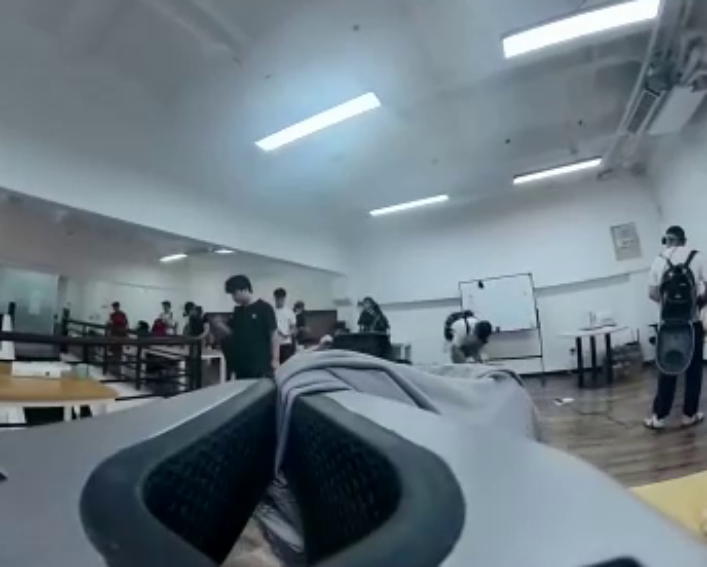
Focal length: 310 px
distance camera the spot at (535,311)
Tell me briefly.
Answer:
The spot at (535,311) is at a depth of 4.96 m.
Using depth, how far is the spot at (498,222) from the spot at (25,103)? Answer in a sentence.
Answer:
A straight line from the spot at (498,222) to the spot at (25,103) would be 6.84 m long.
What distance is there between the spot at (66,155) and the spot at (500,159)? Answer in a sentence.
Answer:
The direct distance between the spot at (66,155) and the spot at (500,159) works out to 6.05 m.
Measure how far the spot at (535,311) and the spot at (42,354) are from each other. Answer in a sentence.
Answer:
Measured point to point, the spot at (535,311) and the spot at (42,354) are 8.70 m apart.
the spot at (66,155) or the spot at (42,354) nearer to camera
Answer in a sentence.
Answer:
The nearer to the camera, of the spot at (66,155) and the spot at (42,354), is the spot at (66,155).
